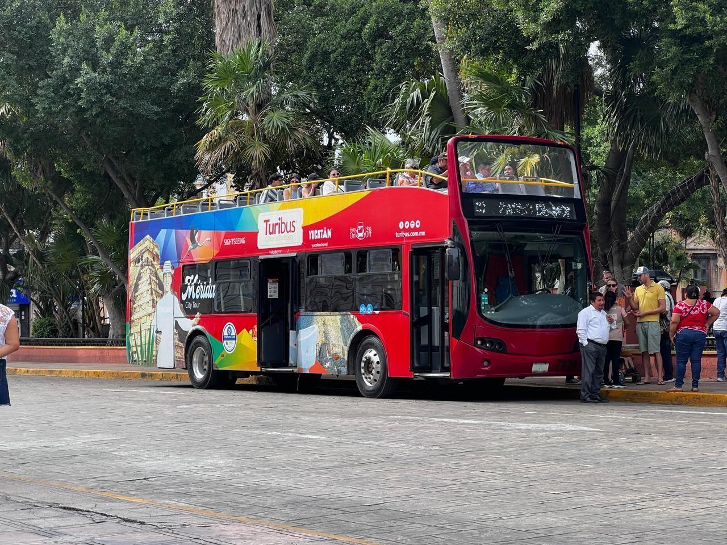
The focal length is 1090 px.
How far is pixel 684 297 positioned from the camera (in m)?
18.6

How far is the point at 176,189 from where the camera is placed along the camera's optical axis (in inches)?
1404

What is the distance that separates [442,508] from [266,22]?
20315mm

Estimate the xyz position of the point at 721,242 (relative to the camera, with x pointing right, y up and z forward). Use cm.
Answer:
(859, 73, 2620)

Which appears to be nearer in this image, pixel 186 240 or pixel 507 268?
pixel 507 268

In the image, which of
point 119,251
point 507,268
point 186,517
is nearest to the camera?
point 186,517

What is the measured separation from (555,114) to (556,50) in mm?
3126

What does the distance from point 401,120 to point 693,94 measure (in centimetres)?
677

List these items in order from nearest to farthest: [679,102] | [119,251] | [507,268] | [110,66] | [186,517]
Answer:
1. [186,517]
2. [507,268]
3. [679,102]
4. [110,66]
5. [119,251]

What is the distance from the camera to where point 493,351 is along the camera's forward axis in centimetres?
1633

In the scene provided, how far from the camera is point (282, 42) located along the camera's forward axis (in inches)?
1174

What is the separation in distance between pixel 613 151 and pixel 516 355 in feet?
36.9

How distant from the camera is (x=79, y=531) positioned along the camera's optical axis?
694cm

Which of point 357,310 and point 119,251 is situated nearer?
point 357,310

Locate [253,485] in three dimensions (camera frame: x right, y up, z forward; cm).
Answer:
(-89, -173, 884)

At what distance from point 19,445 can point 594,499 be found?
6.98 metres

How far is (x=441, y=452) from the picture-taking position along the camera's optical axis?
34.3ft

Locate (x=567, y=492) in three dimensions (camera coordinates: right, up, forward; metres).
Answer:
(1.50, -1.61, 8.01)

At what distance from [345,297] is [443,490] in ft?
33.8

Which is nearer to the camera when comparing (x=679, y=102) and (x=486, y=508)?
(x=486, y=508)

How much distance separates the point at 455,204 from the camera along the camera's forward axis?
16.3 m

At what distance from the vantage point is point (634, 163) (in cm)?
3209

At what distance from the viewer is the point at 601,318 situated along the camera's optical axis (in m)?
16.0
